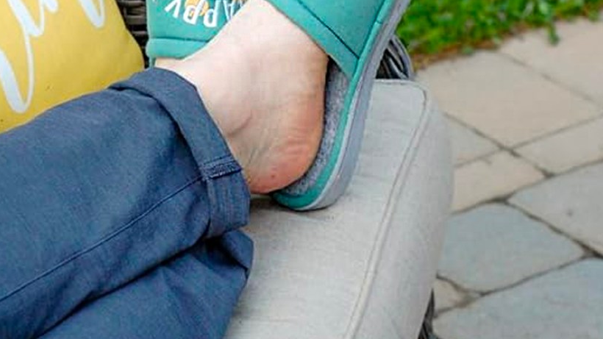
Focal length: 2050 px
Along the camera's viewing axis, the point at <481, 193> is 1.98 m out.
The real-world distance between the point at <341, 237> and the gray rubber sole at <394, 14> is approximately 0.16 m.
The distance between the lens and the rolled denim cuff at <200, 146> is 1.28 m.
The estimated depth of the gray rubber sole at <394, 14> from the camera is 1.39 m.
